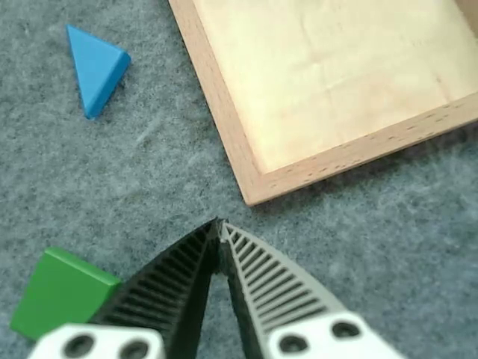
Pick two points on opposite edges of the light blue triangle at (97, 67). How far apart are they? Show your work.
Physical size ≈ 2.4 cm
Edge pixels: (76, 72), (130, 61)
Size in the image = √((130 - 76)² + (72 - 61)²) = 55 px
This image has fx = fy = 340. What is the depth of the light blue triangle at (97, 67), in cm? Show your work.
Depth = focal length · physical size / size in the image = 340 · 2.4 / 55 = 14.8 cm
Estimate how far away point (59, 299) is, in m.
0.132
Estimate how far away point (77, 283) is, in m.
0.132
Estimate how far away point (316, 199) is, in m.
0.135
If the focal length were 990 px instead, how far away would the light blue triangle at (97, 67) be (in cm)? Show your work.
Depth = focal length · physical size / size in the image = 990 · 2.4 / 55 = 43.2 cm
